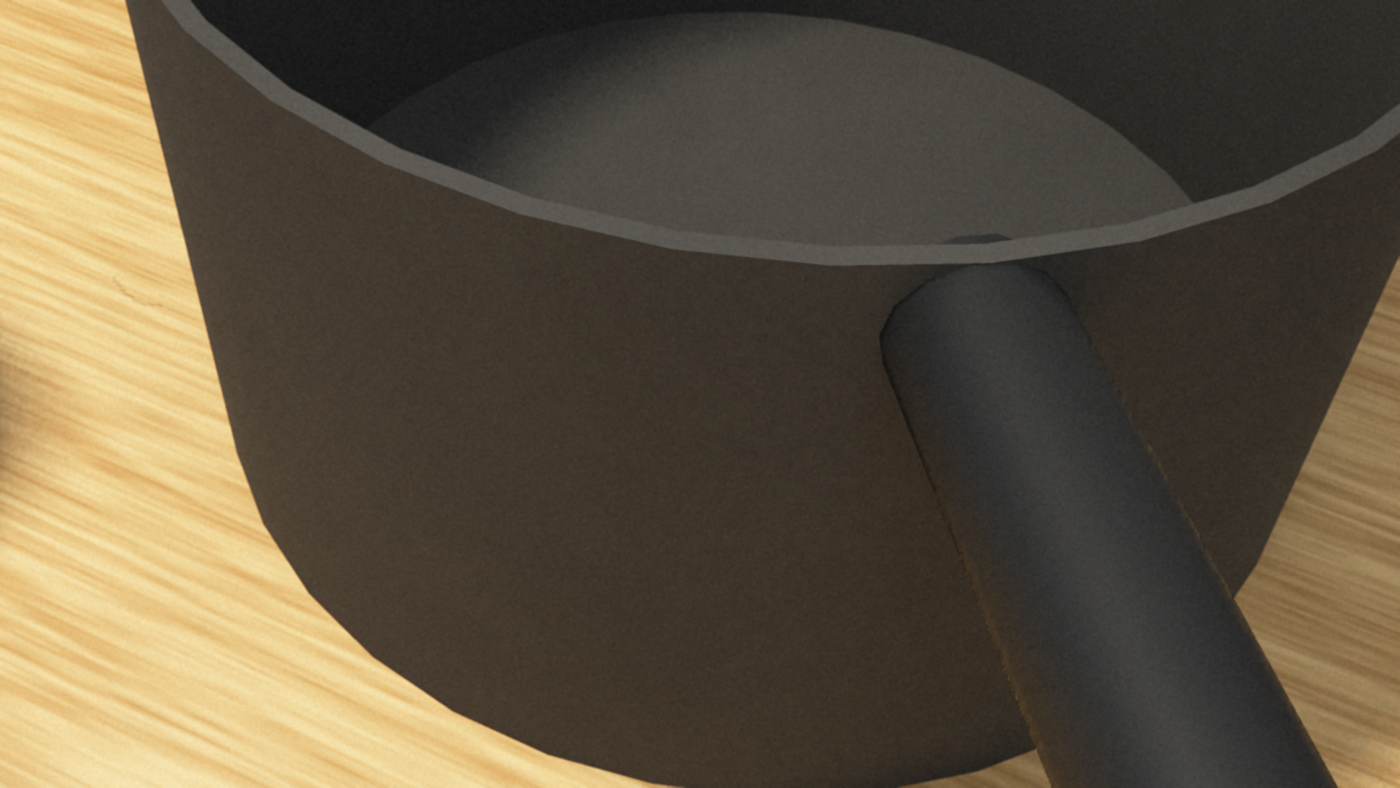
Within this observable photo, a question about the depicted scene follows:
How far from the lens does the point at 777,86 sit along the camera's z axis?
0.41 meters

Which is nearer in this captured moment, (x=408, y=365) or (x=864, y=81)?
(x=408, y=365)

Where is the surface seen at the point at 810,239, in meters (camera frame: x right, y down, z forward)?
(0.021, -0.030, 0.377)

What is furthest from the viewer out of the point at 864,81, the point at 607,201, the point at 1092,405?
the point at 864,81

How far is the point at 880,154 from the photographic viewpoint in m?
0.40

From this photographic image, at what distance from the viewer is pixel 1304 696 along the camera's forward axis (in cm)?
31.5

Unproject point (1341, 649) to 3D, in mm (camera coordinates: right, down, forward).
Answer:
(105, 42, 322)

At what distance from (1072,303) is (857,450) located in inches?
1.27

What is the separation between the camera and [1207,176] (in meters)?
0.38

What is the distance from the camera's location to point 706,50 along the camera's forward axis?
41.5cm

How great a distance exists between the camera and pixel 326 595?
1.030 feet

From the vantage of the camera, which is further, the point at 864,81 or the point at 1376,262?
the point at 864,81

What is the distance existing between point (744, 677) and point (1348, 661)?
11.0cm

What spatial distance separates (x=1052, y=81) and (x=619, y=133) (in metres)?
0.09

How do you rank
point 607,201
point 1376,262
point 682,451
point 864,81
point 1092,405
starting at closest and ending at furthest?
1. point 1092,405
2. point 682,451
3. point 1376,262
4. point 607,201
5. point 864,81

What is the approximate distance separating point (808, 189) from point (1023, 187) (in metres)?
0.04

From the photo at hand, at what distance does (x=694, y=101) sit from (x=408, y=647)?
5.85 inches

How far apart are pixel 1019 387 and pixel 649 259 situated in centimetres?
4.4

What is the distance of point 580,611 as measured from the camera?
0.886ft

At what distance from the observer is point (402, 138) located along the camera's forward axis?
392 mm

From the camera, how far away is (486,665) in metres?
0.29

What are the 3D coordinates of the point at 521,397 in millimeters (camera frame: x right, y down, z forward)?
(-22, 0, 239)
